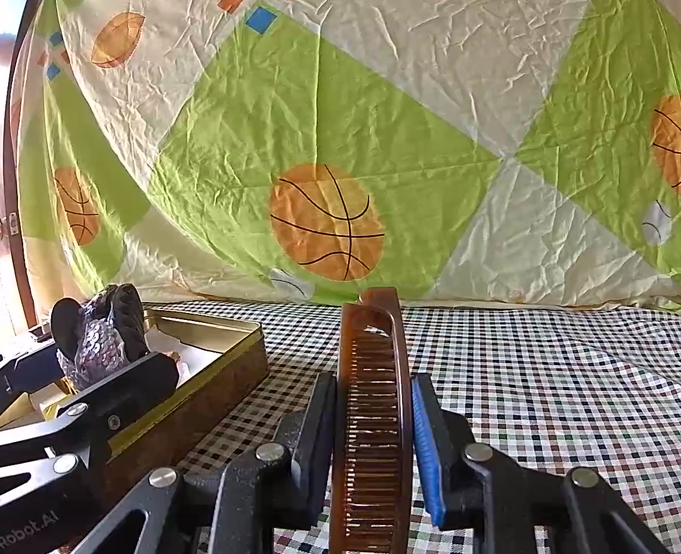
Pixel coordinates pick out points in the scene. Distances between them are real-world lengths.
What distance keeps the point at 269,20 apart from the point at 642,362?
0.649 m

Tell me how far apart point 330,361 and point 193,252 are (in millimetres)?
319

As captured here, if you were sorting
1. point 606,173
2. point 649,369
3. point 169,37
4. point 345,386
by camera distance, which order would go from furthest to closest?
point 169,37 → point 606,173 → point 649,369 → point 345,386

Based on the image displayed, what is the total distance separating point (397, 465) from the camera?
0.310ft

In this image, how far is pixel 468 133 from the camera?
1.319 feet

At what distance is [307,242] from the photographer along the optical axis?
47.9 cm

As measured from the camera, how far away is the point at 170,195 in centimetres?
51.1

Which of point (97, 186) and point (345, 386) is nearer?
point (345, 386)

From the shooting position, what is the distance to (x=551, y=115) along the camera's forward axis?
0.369m

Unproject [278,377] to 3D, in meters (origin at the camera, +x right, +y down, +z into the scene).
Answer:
(-0.064, 0.101, 0.348)

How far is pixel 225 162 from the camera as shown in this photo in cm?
47.5

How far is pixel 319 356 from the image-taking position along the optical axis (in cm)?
38.8

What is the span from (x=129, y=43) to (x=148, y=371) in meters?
0.638

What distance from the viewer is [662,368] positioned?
10.27 inches

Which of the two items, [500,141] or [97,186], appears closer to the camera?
[500,141]

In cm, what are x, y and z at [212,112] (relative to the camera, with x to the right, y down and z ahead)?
(-18.9, -23.7, 45.4)

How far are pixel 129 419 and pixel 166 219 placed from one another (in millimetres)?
515

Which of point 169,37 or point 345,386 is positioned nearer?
point 345,386

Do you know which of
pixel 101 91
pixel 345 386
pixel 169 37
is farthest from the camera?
pixel 101 91

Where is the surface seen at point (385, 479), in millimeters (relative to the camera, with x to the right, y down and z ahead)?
(12, 59, 92)

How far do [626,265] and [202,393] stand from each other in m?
0.543

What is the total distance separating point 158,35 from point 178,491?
25.45 inches

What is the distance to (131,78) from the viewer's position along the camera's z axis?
463 mm
